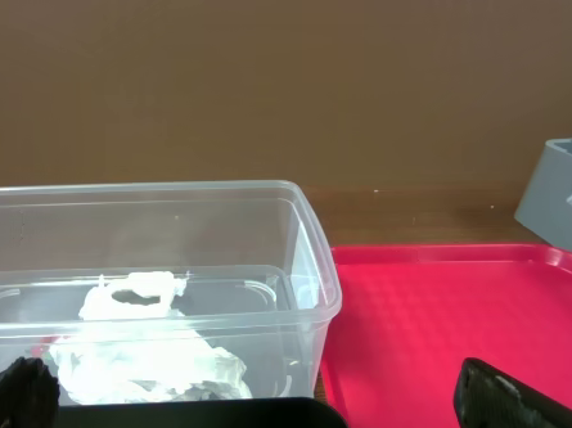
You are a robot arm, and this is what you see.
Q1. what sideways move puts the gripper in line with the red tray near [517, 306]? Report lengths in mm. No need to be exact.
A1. right: 239

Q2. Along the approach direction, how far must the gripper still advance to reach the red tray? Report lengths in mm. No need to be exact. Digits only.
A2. 241

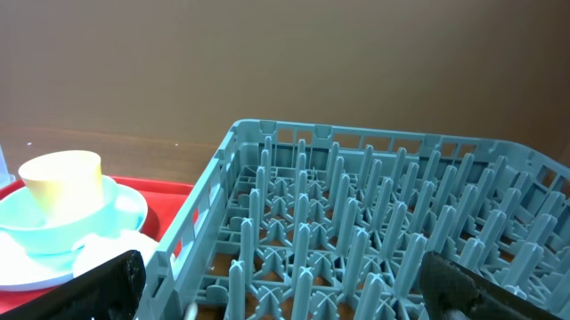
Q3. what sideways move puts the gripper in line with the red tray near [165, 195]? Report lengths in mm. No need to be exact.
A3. left: 182

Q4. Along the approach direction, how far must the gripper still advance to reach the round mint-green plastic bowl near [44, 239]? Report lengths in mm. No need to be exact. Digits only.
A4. 159

